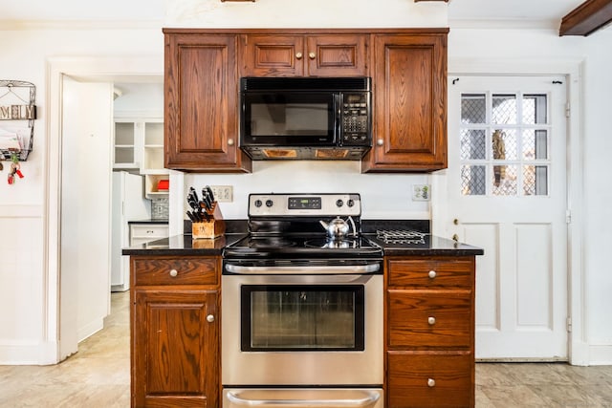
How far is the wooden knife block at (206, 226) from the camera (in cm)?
215.6
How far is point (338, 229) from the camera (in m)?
2.109
